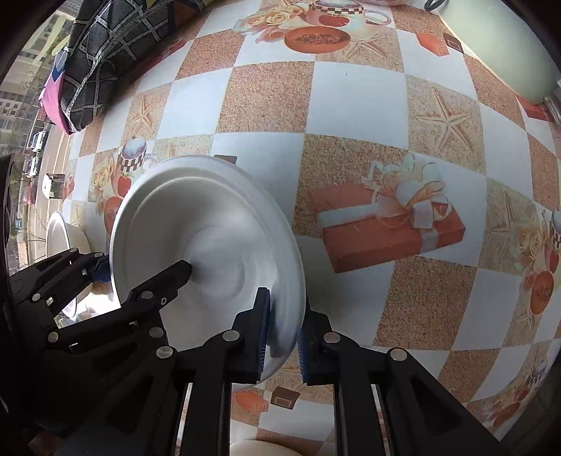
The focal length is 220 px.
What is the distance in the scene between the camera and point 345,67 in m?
0.12

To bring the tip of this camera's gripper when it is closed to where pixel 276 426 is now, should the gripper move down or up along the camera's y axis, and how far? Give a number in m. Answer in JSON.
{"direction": "down", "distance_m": 0.145}

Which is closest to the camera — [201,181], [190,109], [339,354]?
[339,354]

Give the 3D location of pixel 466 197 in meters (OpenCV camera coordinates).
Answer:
(0.131, -0.029, 0.113)

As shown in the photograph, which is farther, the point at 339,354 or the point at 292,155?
the point at 292,155

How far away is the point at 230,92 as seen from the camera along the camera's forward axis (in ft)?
0.48

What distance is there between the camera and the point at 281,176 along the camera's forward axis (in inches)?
5.58

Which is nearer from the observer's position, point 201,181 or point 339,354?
point 339,354

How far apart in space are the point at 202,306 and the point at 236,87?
17.2 cm

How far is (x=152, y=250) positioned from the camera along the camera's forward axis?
0.14m

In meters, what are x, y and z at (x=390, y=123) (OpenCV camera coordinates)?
(0.075, -0.080, 0.123)

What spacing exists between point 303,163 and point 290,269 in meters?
0.08

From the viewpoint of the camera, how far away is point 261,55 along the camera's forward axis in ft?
0.45

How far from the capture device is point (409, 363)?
2.24 inches

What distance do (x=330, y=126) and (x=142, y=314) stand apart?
0.513 feet

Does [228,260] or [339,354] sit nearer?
[339,354]

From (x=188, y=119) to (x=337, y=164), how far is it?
0.13 meters

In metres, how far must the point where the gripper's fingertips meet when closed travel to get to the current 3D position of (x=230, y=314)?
0.04

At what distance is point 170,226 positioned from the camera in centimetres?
13.7

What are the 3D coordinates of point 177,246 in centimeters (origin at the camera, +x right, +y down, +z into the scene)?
(-7.4, 0.6, 14.3)

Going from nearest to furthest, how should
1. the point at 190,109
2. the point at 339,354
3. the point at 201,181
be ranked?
the point at 339,354 < the point at 201,181 < the point at 190,109

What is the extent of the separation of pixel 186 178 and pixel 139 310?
0.245 feet

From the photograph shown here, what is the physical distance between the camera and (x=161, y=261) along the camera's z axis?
143 millimetres

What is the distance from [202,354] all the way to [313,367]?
38 millimetres

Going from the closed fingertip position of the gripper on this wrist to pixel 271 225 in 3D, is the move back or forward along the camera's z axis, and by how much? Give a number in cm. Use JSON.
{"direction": "back", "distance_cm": 3.6}

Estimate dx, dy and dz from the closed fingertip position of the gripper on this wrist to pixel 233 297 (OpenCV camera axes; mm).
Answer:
(-34, 3, 10)

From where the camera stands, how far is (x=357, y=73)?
0.12 meters
